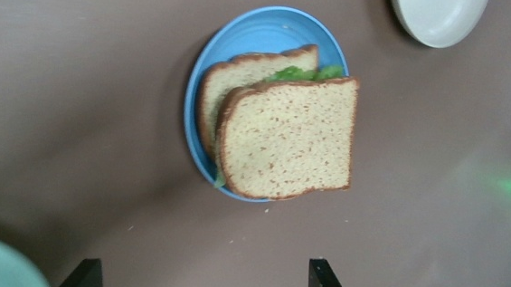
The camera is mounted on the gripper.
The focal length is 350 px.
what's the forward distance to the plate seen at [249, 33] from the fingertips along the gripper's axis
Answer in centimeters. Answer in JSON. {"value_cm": 19.4}
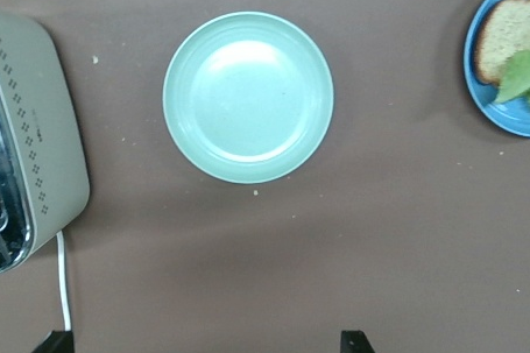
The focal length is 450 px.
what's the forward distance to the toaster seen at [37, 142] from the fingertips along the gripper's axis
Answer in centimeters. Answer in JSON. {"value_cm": 27.1}
